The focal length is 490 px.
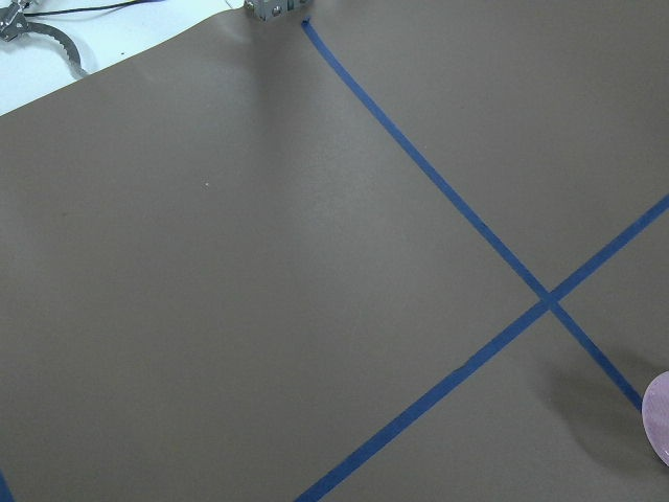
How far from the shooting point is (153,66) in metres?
0.448

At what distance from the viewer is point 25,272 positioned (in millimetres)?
367

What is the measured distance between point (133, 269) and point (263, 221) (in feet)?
0.354

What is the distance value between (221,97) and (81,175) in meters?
0.138

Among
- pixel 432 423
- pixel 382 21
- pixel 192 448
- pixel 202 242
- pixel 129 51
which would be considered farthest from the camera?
pixel 129 51

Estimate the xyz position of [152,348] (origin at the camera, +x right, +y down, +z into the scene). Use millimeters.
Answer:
(-134, 70, 355)

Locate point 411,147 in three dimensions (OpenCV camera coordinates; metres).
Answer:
(0.070, -0.096, 0.442)

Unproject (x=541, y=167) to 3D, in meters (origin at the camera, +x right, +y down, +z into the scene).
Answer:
(0.192, -0.079, 0.448)

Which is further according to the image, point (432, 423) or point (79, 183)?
point (79, 183)

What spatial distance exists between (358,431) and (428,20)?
408 millimetres

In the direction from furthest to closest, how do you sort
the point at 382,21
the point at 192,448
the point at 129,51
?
the point at 129,51 > the point at 382,21 > the point at 192,448

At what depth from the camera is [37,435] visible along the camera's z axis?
0.327 metres

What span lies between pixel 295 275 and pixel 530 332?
0.634ft

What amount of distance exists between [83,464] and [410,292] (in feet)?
0.863

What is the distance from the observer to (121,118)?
42.4cm

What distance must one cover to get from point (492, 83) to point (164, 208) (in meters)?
0.334

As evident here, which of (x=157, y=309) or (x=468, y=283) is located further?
(x=468, y=283)

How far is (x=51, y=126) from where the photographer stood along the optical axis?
0.415 metres

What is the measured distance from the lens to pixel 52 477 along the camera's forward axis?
0.319 metres

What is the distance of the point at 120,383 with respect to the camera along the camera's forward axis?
0.345m

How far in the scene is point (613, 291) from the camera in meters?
0.408

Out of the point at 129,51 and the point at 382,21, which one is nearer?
the point at 382,21

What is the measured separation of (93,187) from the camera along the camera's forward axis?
39.8 cm
